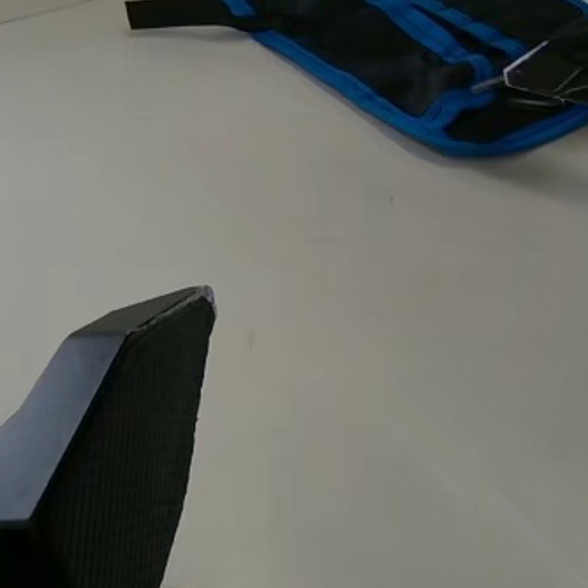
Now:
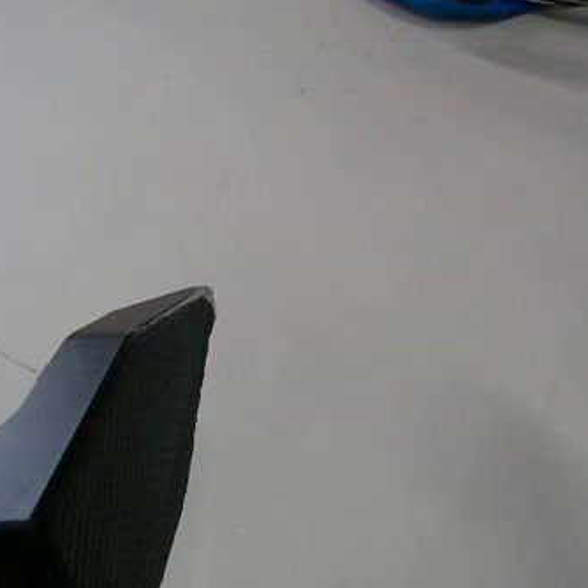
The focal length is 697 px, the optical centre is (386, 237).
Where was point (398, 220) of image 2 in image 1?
[416, 380]
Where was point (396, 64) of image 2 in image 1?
[419, 207]
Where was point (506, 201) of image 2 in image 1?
[519, 356]
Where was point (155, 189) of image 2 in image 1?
hidden
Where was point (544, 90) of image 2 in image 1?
[560, 231]
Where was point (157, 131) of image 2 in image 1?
hidden
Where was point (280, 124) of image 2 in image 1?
[308, 277]
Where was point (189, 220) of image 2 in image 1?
[222, 384]
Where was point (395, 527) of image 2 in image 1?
out of view
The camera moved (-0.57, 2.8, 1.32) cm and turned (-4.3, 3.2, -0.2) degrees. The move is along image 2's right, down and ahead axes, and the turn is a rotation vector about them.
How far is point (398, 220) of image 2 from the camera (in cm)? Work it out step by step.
Same point in image 1: (416, 380)
Lens distortion: small
With the camera's turn undone = (416, 380) rotated by (4.3, -3.2, 0.2) degrees = (377, 326)
Shift in y = 326 - 220 = 106 px
Pixels from centre = 326 - 237 = 89 px
Depth = (focal length * move down - pixels from centre * move ahead) / shift = (697 * 2.8 - 89 * 1.32) / 106 = (1951.6 - 117.48) / 106 = 1834.12 / 106 = 17.3 cm
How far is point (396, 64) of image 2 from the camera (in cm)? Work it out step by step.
Same point in image 1: (419, 207)
Lens distortion: small
With the camera's turn undone = (419, 207) rotated by (4.3, -3.2, 0.2) degrees = (380, 154)
Shift in y = 154 - 64 = 90 px
Pixels from centre = 154 - 237 = -83 px
Depth = (focal length * move down - pixels from centre * move ahead) / shift = (697 * 2.8 - (-83) * 1.32) / 90 = (1951.6 - (-109.56)) / 90 = 2061.16 / 90 = 22.9 cm
